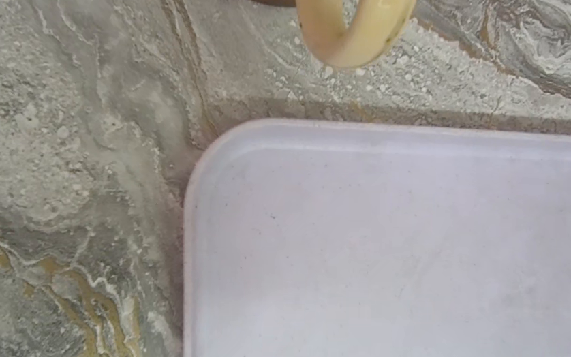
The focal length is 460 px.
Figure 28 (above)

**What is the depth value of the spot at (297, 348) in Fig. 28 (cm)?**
roughly 18.4 cm

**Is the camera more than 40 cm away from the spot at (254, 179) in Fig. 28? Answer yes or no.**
no

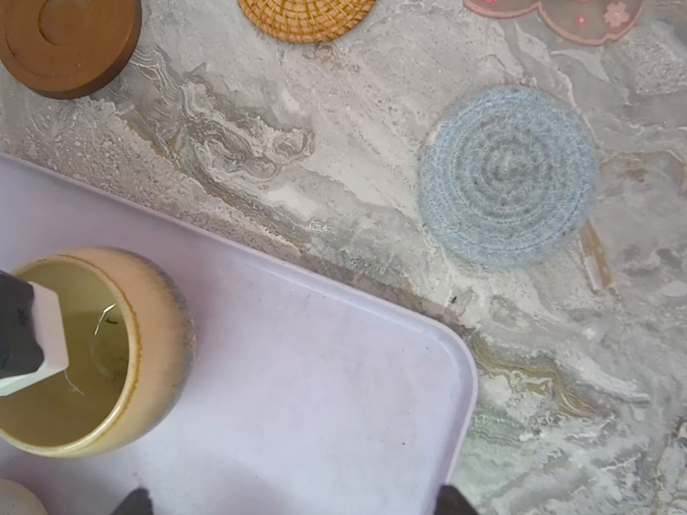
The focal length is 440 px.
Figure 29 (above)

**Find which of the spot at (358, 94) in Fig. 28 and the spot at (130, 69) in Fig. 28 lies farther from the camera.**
the spot at (358, 94) in Fig. 28

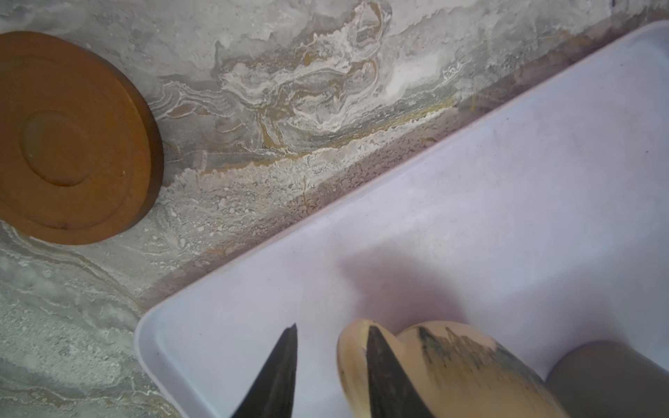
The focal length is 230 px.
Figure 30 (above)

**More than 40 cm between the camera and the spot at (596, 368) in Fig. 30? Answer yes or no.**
no

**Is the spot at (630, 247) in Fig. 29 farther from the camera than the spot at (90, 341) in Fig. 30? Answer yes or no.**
yes

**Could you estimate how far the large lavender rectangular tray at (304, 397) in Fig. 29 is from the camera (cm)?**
roughly 27.2 cm

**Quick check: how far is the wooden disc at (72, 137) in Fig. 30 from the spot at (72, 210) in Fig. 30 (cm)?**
roughly 4.1 cm

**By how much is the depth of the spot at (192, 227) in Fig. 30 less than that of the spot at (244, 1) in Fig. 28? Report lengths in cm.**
3.8 cm

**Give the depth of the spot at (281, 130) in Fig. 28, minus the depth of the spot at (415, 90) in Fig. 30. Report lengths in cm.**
4.0 cm

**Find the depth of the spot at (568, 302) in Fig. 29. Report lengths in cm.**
roughly 28.6 cm

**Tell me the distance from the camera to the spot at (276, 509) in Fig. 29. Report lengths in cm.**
roughly 26.4 cm

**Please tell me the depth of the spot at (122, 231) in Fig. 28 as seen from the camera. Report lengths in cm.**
roughly 17.0 cm

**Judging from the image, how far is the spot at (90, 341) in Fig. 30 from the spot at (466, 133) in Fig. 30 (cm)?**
roughly 29.1 cm

